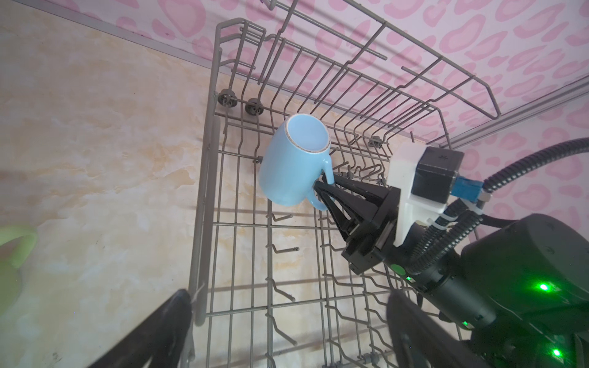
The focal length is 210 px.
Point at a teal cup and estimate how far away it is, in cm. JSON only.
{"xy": [295, 161], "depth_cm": 23.7}
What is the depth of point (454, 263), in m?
0.192
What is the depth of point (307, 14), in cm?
36.7
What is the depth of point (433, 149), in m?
0.163
